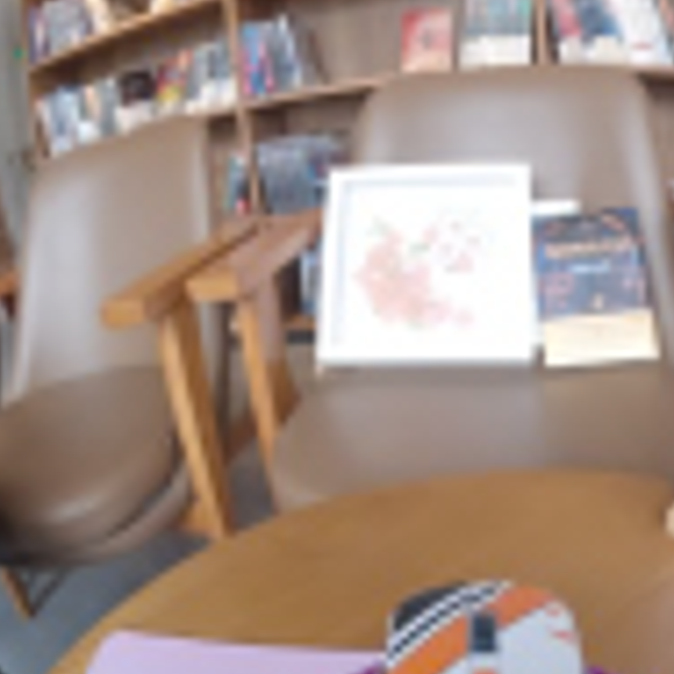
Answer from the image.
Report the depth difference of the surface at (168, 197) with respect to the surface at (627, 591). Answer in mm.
727

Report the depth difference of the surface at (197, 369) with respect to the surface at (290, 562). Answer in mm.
416

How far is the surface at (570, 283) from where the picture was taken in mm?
788

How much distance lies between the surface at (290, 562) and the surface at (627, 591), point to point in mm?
215

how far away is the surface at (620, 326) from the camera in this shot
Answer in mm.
754

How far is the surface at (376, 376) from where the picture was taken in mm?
835

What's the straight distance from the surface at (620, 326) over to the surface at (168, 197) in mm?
749

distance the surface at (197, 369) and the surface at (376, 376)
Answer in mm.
238

